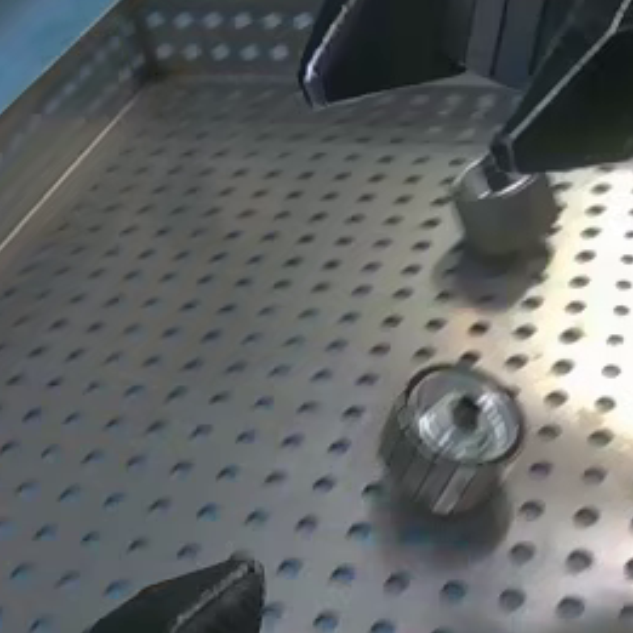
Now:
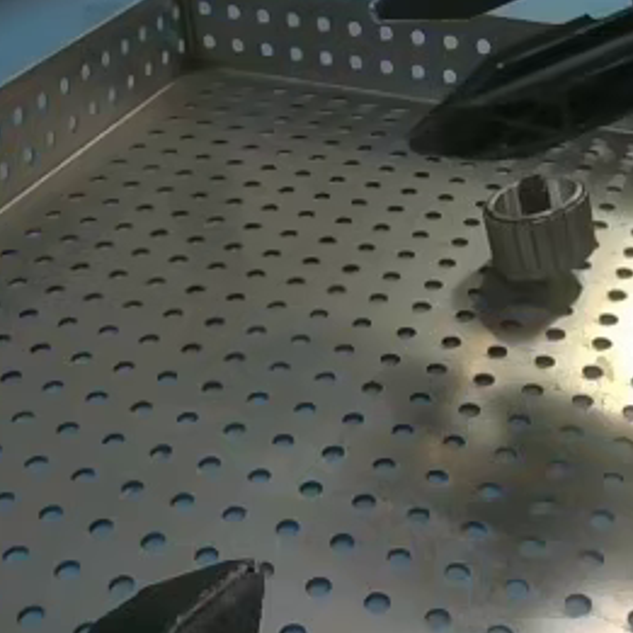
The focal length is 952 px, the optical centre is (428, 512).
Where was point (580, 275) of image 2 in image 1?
[550, 240]
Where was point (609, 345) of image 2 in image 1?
[583, 307]
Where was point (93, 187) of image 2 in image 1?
[77, 217]
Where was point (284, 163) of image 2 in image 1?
[255, 166]
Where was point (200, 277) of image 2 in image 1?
[191, 294]
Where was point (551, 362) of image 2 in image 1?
[531, 332]
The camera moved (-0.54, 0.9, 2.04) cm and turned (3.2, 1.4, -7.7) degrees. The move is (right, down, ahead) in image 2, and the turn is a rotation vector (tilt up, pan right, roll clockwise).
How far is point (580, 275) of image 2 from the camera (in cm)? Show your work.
Same point in image 1: (550, 240)
Lens distortion: small
Without the rotation = (550, 240) rotated by (-3.2, -1.4, 7.7) degrees = (556, 314)
Disparity in y = 314 - 275 = 39 px
Pixels from centre = 314 - 512 = -198 px
Depth = (focal length * move down - pixels from centre * move ahead) / disparity = (952 * 0.9 - (-198) * 2.04) / 39 = (856.8 - (-403.92)) / 39 = 1260.72 / 39 = 32.3 cm
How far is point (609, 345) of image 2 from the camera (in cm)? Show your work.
Same point in image 1: (583, 307)
Lens distortion: small
Without the rotation = (583, 307) rotated by (-3.2, -1.4, 7.7) degrees = (580, 383)
Disparity in y = 383 - 345 = 38 px
Pixels from centre = 383 - 512 = -129 px
Depth = (focal length * move down - pixels from centre * move ahead) / disparity = (952 * 0.9 - (-129) * 2.04) / 38 = (856.8 - (-263.16)) / 38 = 1119.96 / 38 = 29.5 cm
